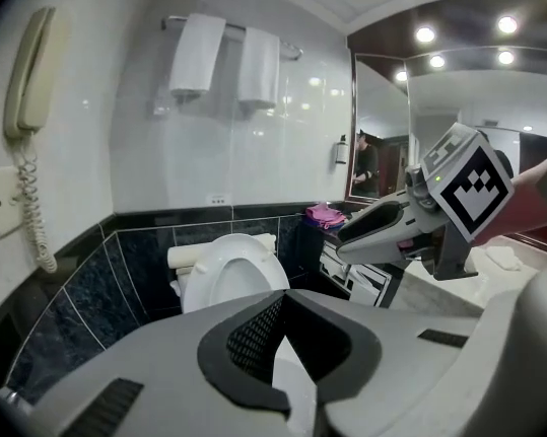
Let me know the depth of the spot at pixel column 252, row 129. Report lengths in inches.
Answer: 22.2 inches
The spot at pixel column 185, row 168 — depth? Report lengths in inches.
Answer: 19.7 inches
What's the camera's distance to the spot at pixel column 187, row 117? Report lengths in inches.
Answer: 17.7 inches
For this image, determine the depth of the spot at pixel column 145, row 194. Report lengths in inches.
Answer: 18.2 inches
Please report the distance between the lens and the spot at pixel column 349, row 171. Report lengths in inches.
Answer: 34.1 inches
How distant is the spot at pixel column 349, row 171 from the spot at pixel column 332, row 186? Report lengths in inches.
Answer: 6.6 inches
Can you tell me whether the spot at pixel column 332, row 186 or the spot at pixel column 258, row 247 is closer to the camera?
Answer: the spot at pixel column 258, row 247
